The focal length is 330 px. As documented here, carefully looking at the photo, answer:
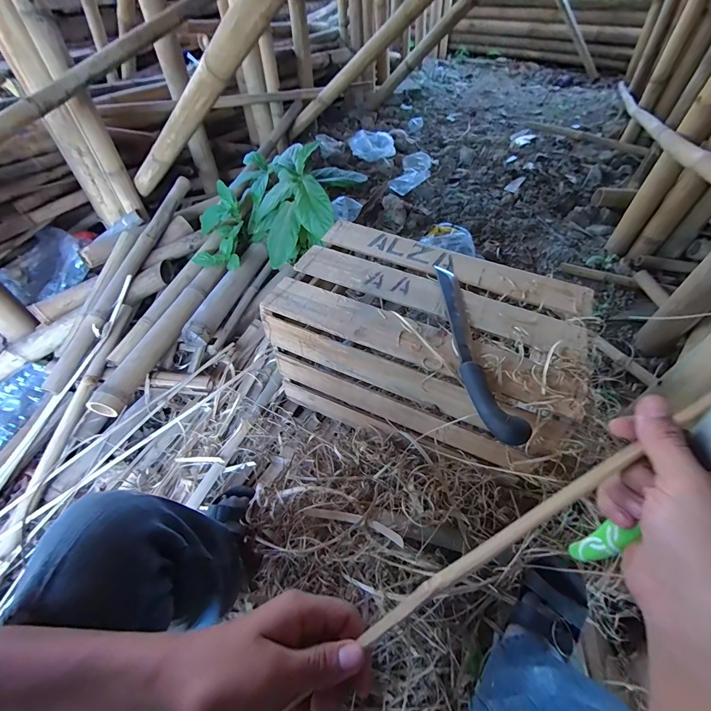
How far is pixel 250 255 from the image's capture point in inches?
46.65

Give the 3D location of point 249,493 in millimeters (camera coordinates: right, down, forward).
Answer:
(-241, 314, 747)

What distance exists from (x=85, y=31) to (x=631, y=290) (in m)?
3.017

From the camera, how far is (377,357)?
1.985 feet

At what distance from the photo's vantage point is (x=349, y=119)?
84.99 inches

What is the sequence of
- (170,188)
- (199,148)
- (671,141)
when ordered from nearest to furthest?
1. (671,141)
2. (170,188)
3. (199,148)

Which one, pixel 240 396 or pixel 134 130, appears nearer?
pixel 240 396

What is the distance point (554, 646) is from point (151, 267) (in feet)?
4.486

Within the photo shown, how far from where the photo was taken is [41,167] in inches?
44.78

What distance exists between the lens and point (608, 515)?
0.229m

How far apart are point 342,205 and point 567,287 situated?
2.939 ft

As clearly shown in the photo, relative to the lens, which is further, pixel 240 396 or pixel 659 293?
pixel 659 293

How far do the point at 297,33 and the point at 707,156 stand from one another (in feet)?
6.165

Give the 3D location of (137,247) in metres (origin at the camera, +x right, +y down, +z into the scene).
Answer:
(-0.735, -0.364, 1.109)

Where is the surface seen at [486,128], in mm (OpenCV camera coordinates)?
(857, -1485, 2154)

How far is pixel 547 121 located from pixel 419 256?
7.141 feet

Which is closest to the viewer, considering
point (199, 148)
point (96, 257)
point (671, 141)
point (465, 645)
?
point (465, 645)

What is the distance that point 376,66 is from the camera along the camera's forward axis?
2.248m

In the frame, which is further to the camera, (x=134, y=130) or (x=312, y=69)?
(x=312, y=69)

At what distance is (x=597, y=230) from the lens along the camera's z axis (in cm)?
142.8

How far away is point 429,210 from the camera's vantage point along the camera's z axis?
1.548 m

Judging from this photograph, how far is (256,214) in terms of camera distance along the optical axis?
1.186 metres

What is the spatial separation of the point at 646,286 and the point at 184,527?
1470 mm
